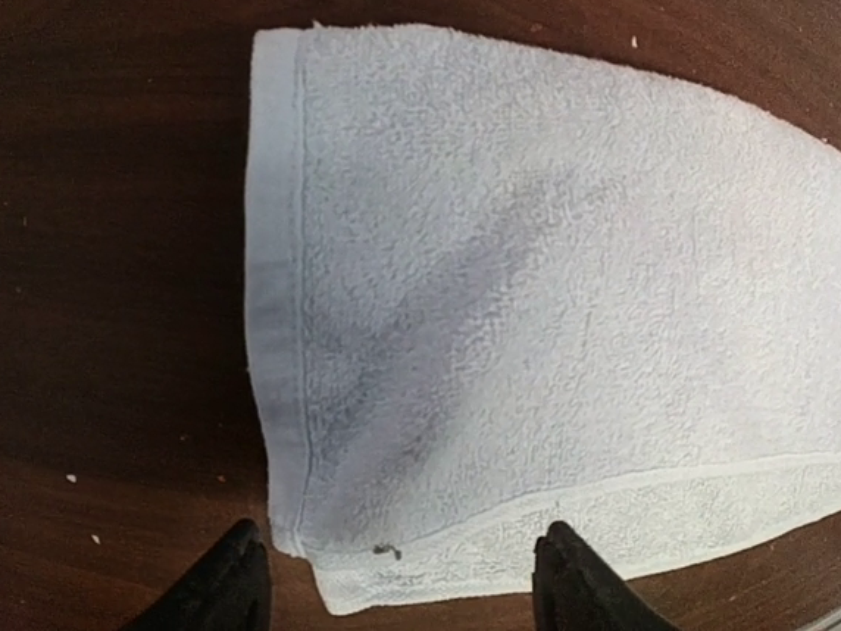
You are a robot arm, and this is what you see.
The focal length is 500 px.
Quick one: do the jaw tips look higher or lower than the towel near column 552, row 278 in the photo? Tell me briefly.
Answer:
The jaw tips are lower in the photo.
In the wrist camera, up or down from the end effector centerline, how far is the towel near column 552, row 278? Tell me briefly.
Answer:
Jog 0.033 meters up.
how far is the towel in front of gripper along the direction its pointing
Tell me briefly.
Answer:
0.066 meters more.
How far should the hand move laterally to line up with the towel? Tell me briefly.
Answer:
Estimate: 0.044 meters right.
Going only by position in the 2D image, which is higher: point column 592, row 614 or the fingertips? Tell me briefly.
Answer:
In the 2D image, the fingertips appear higher than point column 592, row 614.
